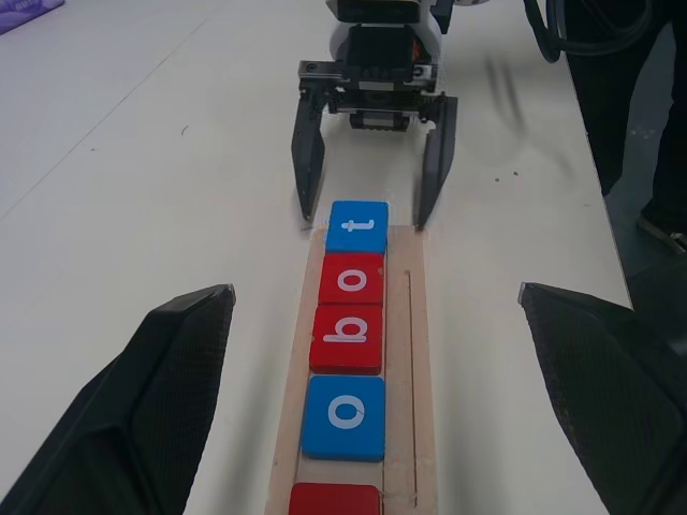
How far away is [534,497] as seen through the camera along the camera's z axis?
0.147m

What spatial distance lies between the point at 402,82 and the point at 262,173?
0.359 feet

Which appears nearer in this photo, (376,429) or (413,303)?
(376,429)

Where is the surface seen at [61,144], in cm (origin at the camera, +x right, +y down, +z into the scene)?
(-23.4, -9.7, 34.5)

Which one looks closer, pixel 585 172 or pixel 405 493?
pixel 405 493

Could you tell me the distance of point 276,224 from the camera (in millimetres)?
247

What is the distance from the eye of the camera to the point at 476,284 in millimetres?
205

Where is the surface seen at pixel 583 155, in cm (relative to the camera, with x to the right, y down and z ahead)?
(15.1, -6.7, 26.3)

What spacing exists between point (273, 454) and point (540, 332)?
0.381 feet

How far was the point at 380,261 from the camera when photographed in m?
0.188

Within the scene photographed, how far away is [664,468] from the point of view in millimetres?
60

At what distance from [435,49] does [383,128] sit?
0.059m

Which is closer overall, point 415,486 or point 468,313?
point 415,486

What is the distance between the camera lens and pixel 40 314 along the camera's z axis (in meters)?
0.229

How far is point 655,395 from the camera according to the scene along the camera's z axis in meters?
0.061

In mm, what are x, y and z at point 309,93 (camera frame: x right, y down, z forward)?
(-20, -97, 242)

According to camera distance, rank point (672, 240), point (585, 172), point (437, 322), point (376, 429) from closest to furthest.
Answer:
point (376, 429) → point (437, 322) → point (585, 172) → point (672, 240)

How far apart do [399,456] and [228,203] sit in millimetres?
183

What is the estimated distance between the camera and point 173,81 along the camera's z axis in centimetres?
39.7

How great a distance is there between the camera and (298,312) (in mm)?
201

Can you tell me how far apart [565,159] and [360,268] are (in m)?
0.167

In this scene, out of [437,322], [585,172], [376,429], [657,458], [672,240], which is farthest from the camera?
[672,240]
